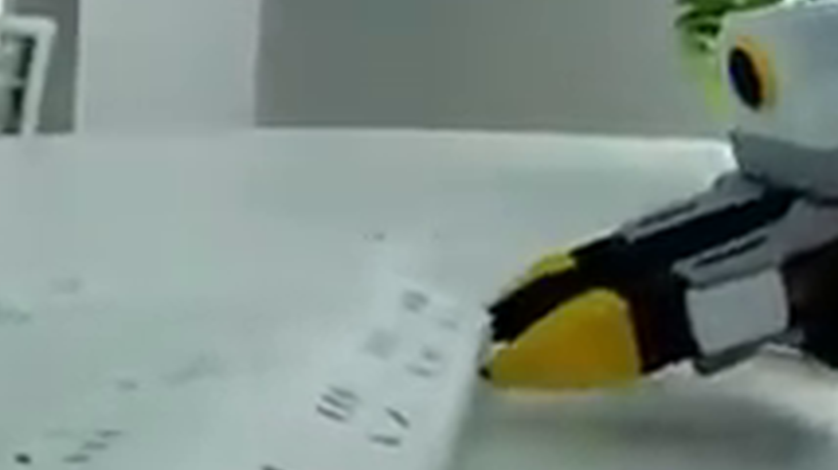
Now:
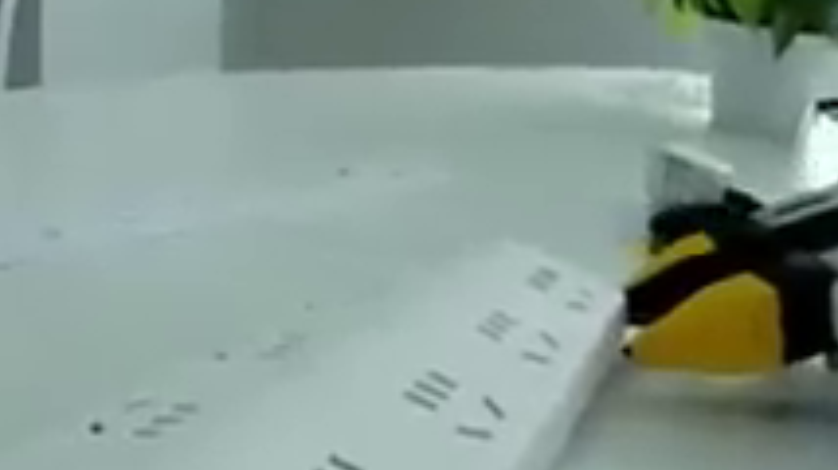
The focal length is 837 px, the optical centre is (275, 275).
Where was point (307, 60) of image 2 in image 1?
[343, 120]
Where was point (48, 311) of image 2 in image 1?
[58, 367]
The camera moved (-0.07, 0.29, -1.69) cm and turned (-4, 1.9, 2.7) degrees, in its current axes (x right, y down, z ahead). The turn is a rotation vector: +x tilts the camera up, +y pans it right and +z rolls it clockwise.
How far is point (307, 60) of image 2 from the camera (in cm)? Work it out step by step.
Same point in image 1: (343, 120)
Lens distortion: small
With the camera's turn undone = (343, 120) rotated by (4, -1.9, -2.7) degrees = (307, 57)
Disparity in y = 57 - 60 = -3 px, too small to triangulate
Estimated depth ≈ 335.2 cm
